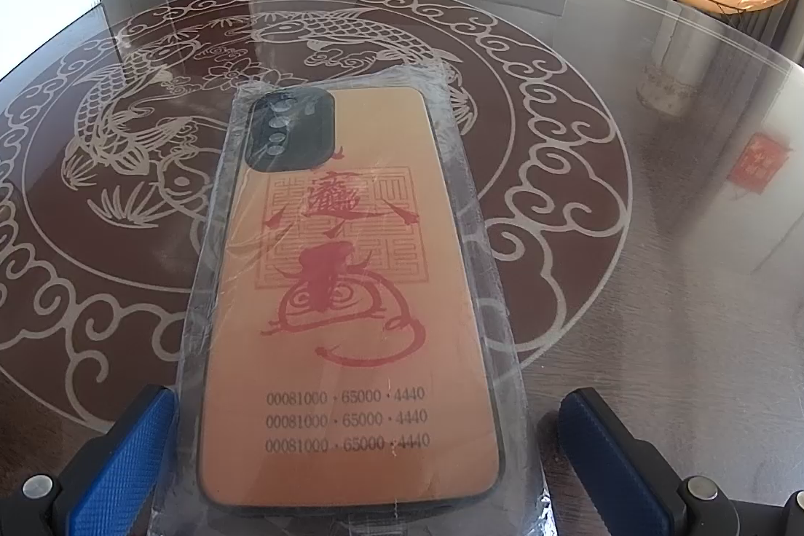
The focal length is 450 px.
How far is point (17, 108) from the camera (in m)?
0.21
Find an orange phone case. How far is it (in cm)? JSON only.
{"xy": [349, 387], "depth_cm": 10.5}
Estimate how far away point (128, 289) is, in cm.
13.6
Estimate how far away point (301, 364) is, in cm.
10.9
